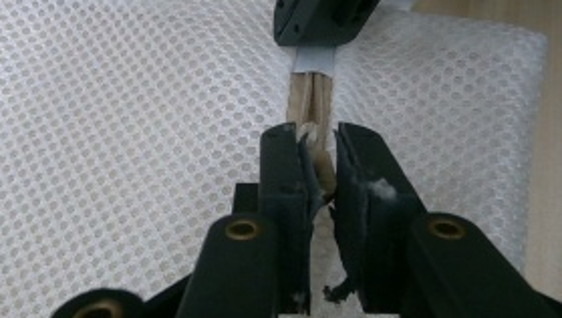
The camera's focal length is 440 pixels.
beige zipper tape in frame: yes
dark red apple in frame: no
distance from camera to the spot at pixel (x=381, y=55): 14.1 cm
